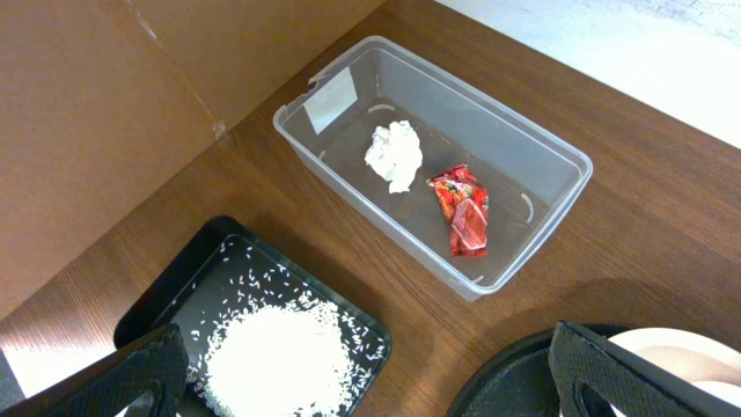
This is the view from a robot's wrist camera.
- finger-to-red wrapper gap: 36.6 cm.
